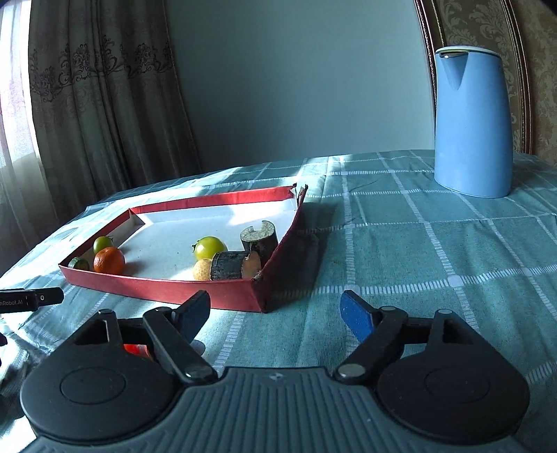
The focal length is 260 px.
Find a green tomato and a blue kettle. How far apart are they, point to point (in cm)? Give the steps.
Green tomato: at (209, 246), depth ≈ 25.5 cm
Blue kettle: at (472, 123), depth ≈ 26.8 cm
Difference in the image plane ≈ 38.6 cm
Depth difference = 26.8 − 25.5 = 1.3 cm
Straight-line distance = √(difference in the image plane² + depth difference²) = √(38.6² + 1.3²) = 38.6 cm
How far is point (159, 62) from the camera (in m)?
1.109
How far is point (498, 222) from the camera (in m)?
0.231
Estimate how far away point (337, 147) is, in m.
1.067
